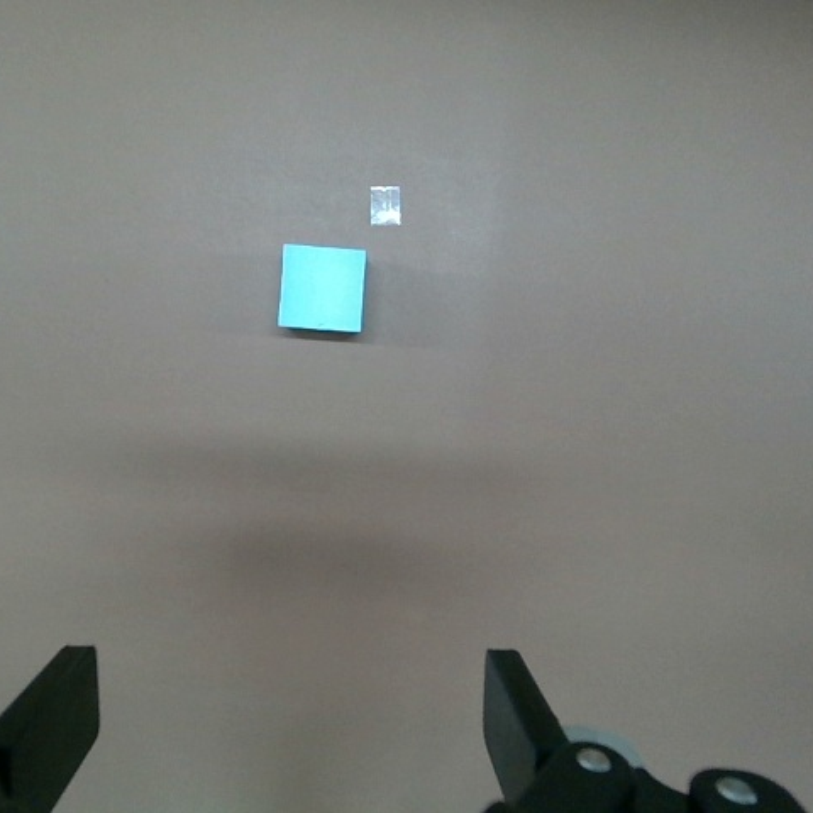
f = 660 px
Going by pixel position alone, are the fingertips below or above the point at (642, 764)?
above
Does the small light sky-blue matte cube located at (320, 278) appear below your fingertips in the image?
no
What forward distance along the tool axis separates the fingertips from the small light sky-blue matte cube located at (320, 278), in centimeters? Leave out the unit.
34.1
